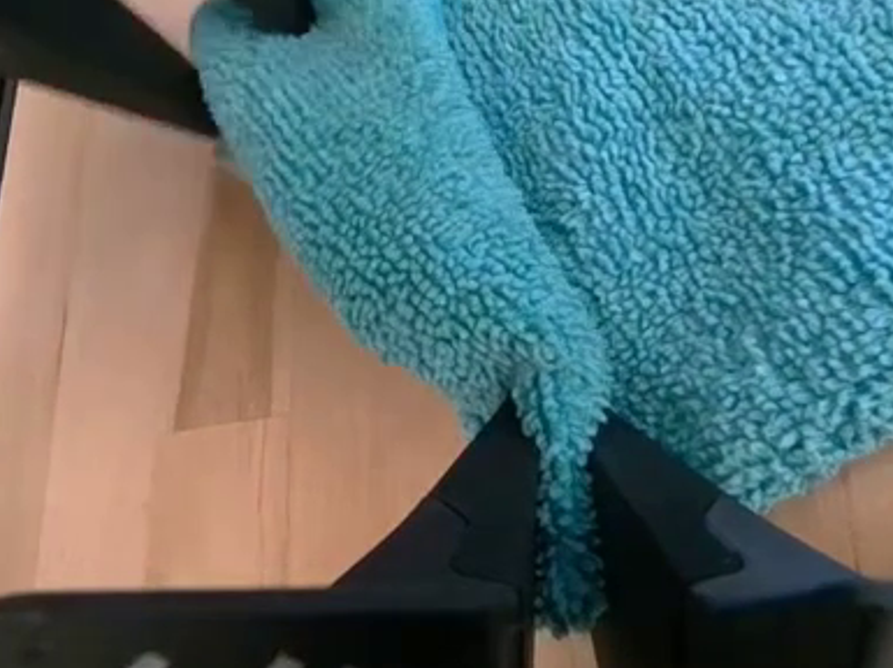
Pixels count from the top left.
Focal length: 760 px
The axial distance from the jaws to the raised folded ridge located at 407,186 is 2.4 centimetres.
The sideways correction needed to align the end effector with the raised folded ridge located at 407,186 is 2.2 centimetres to the left.
